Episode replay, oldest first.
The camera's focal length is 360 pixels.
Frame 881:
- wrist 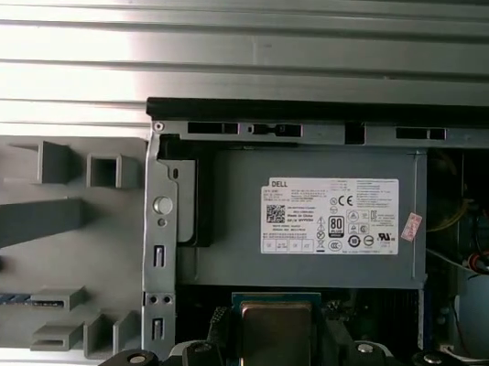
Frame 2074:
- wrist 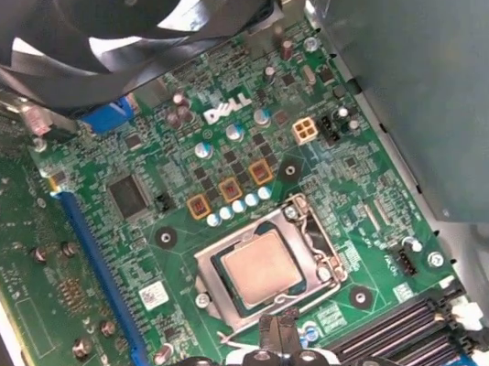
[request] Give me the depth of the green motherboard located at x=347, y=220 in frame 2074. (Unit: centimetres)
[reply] The z-distance from the camera to the green motherboard located at x=347, y=220 in frame 2074 is 19.1 centimeters.
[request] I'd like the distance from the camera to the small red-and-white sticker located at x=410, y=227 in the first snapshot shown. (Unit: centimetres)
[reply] The small red-and-white sticker located at x=410, y=227 in the first snapshot shown is at a depth of 20.5 centimeters.
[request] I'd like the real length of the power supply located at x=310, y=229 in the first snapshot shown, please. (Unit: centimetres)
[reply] The overall length of the power supply located at x=310, y=229 in the first snapshot shown works out to 11.3 centimeters.
